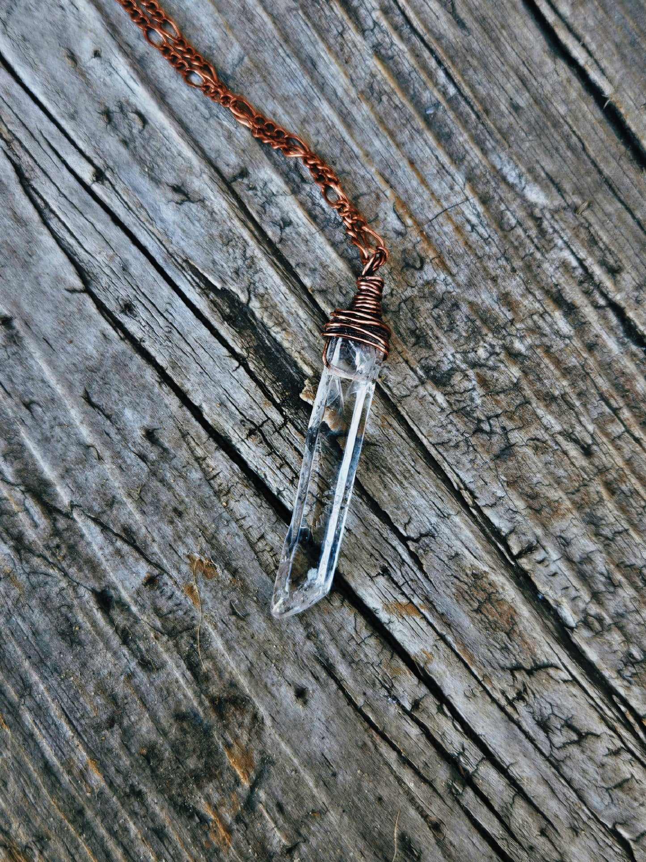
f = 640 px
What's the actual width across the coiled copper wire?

I'd say 0.9 cm.

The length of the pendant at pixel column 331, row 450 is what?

around 5.6 cm

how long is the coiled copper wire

It measures roughly 1.9 cm.

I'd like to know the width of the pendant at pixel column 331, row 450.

Somewhere near 0.8 cm.

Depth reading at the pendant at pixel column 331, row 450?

Its depth is about 10.0 cm.

